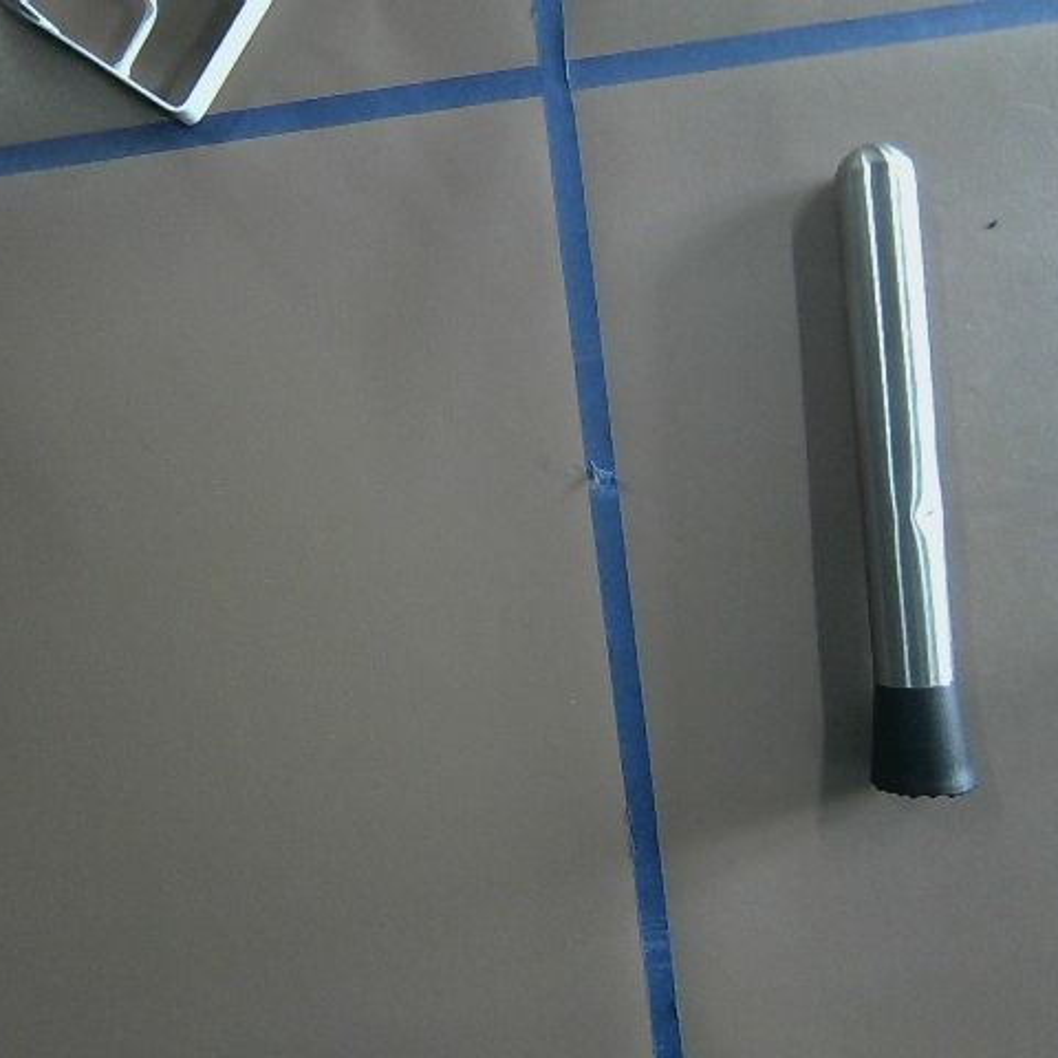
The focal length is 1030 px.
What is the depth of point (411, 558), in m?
0.35
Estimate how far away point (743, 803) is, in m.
0.36
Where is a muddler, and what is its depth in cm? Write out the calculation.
Position in the image: (900, 463)
Endpoints: (861, 147), (924, 795)
Apparent span = √((924 - 861)² + (795 - 147)²) = 651 px
Real span ≈ 20.7 cm
Distance = focal length × real span / apparent span = 1030 × 20.7 / 651 = 32.8 cm
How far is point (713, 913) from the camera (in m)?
0.36
